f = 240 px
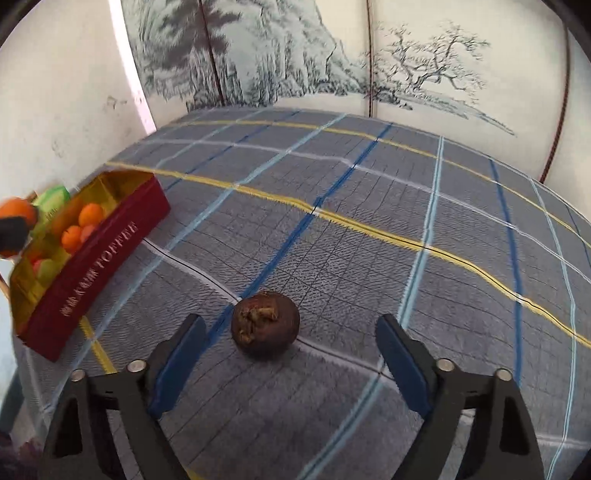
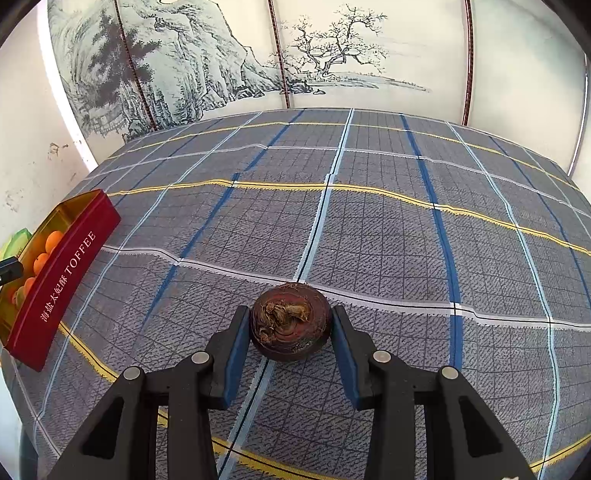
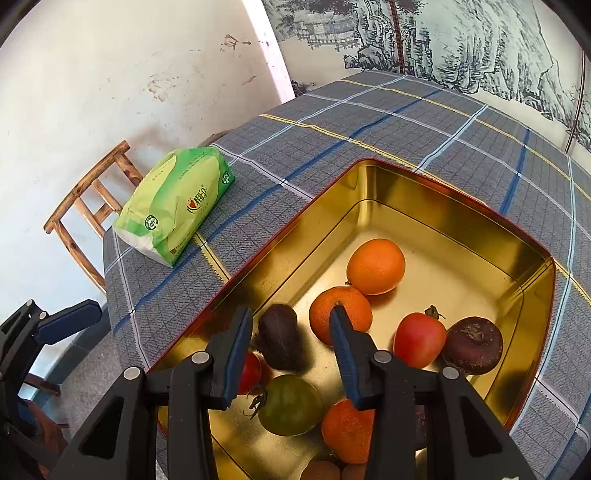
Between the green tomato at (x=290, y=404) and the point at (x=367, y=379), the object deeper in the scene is the green tomato at (x=290, y=404).
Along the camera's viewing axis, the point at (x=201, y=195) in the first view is 26 cm out.
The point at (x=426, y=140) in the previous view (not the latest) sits 31 cm from the camera.
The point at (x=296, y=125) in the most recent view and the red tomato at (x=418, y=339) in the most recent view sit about 34 cm from each other.
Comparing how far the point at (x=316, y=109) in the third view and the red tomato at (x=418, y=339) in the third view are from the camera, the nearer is the red tomato at (x=418, y=339) in the third view.
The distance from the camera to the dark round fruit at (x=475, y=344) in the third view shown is 10 cm.
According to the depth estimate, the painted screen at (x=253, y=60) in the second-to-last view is 50 cm from the camera.
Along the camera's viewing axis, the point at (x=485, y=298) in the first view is 14 cm out.
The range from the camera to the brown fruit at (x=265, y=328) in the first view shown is 12 cm.
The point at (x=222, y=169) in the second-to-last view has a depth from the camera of 29 cm.
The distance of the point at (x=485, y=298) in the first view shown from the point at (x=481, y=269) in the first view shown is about 3 cm.
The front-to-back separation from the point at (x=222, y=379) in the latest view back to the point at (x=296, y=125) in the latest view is 27 cm.
